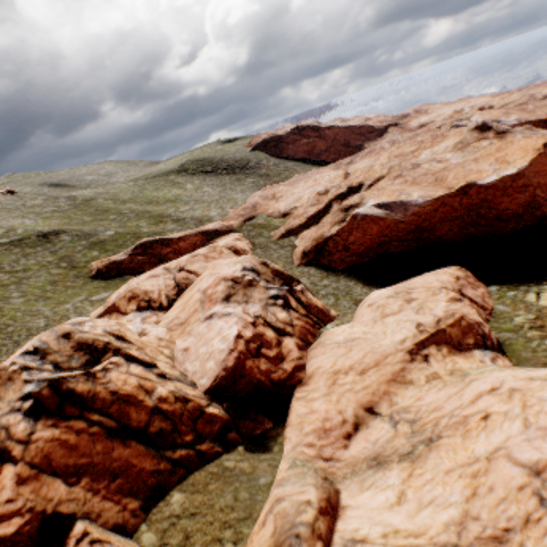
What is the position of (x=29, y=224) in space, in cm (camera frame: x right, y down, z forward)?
(-3300, -667, 6564)

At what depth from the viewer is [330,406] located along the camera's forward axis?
30274 mm

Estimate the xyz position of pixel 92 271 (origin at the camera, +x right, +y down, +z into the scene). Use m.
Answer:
(-19.79, -0.24, 53.84)

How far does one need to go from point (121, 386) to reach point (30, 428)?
5.17 m

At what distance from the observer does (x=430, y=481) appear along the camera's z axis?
23.6 meters

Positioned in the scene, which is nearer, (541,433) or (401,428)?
(541,433)

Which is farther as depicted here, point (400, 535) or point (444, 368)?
point (444, 368)

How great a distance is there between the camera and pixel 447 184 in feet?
173

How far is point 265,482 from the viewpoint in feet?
88.4

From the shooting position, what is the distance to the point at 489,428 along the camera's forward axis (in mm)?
23701

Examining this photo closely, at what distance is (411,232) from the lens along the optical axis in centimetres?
5134

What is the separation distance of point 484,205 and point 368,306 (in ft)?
65.1

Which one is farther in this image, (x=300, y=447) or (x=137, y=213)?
(x=137, y=213)

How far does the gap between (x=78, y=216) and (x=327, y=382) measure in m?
50.6

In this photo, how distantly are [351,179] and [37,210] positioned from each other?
4495 cm

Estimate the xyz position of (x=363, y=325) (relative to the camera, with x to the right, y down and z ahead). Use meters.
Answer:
(6.39, 3.70, 37.64)

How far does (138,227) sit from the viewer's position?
212 feet

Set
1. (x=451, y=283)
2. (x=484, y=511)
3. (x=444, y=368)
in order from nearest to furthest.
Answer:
1. (x=484, y=511)
2. (x=444, y=368)
3. (x=451, y=283)

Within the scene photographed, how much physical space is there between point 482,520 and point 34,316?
37.9 meters

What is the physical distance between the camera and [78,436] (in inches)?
1008

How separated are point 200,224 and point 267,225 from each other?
916 centimetres

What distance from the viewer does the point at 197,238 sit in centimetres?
5688

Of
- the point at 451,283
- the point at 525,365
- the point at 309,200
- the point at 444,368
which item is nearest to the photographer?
the point at 444,368
